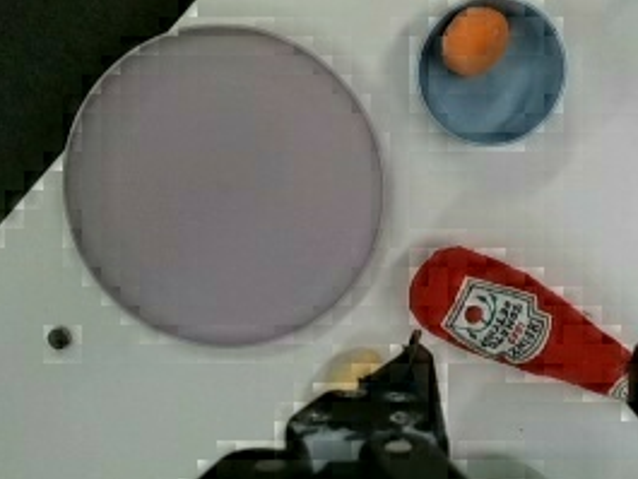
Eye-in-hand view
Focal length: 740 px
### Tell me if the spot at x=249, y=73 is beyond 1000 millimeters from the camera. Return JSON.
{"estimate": false}

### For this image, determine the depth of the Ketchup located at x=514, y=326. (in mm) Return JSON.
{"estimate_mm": 536}

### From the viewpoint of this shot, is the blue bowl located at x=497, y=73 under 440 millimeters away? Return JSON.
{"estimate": false}

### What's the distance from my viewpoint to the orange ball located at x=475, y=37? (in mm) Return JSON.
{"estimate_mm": 552}

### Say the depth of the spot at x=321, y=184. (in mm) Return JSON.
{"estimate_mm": 582}

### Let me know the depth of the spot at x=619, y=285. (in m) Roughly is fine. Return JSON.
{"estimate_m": 0.57}

